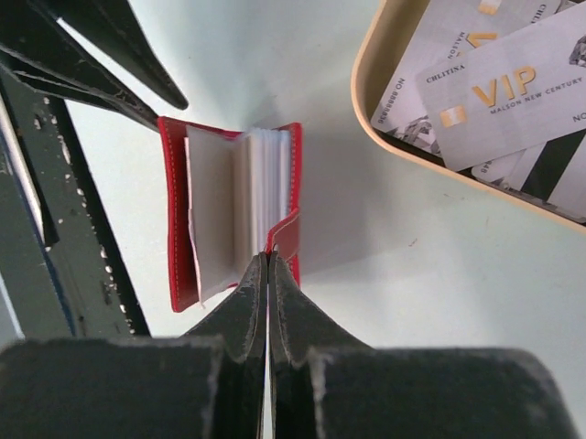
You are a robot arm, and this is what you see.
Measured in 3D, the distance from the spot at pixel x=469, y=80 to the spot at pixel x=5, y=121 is 14.1 inches.
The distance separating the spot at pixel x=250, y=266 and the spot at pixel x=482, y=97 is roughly 5.7 inches.
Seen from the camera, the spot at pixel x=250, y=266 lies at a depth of 5.1 inches.
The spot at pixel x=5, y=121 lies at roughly 12.8 inches from the camera.
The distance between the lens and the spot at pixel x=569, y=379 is 8.7 inches.
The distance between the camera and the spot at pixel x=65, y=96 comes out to 8.1 inches.
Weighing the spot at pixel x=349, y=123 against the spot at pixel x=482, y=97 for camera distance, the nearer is the spot at pixel x=482, y=97.
